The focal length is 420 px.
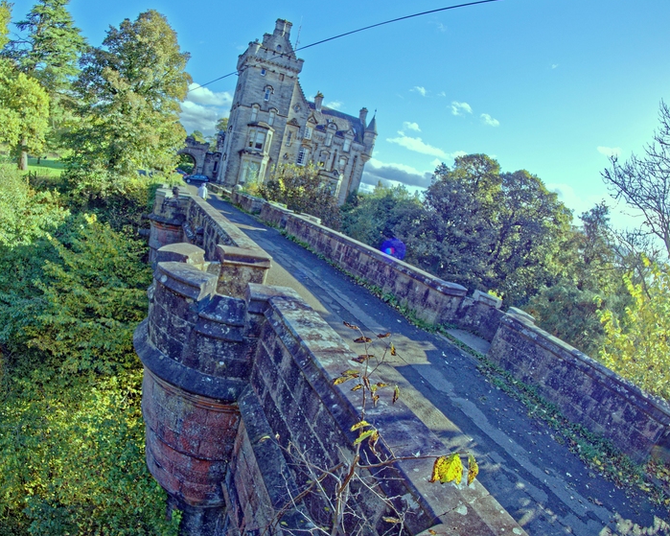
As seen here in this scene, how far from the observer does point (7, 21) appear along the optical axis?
25.2 m

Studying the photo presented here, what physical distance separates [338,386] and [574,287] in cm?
1955

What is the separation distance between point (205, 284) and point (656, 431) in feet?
19.7

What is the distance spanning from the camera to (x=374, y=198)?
125 feet

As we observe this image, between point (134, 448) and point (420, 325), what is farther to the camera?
point (420, 325)

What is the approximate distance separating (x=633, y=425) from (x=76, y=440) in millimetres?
8134

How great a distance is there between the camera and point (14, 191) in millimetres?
15581

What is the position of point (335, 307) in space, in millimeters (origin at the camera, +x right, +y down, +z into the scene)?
(-2, 764, 8037)

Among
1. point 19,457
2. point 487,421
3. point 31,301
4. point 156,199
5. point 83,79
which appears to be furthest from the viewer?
point 83,79

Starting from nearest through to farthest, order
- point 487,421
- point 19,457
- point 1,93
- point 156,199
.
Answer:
1. point 487,421
2. point 19,457
3. point 156,199
4. point 1,93

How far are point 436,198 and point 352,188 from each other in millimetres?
36492

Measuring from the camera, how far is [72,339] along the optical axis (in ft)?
30.0

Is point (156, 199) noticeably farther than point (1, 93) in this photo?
No

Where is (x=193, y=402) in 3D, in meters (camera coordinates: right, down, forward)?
(-1.64, 1.55, 4.78)

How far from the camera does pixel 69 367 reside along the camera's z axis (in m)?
8.70

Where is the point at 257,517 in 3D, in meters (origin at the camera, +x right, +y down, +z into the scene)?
(-0.76, 2.44, 4.00)

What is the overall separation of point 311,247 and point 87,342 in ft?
22.7

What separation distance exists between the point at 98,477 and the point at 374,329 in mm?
4724

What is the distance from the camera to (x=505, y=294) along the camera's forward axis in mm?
22622

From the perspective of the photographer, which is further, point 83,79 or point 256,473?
point 83,79

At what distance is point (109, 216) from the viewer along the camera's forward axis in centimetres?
1755

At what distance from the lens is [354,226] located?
30.5 m

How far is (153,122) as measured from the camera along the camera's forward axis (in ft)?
60.2
